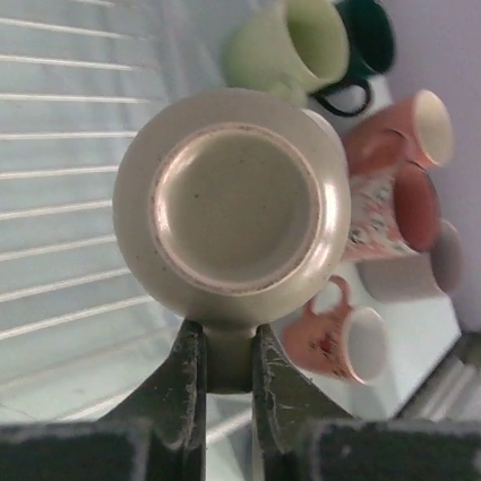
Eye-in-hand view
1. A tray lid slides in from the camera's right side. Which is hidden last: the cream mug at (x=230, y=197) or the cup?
The cream mug
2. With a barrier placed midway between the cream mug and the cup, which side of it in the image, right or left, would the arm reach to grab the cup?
Right
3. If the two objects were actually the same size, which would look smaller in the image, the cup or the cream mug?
The cup
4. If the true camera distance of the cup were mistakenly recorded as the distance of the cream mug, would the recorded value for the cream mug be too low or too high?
Too high
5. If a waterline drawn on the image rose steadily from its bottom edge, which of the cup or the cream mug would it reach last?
The cream mug
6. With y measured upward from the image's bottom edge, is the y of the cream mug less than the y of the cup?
No
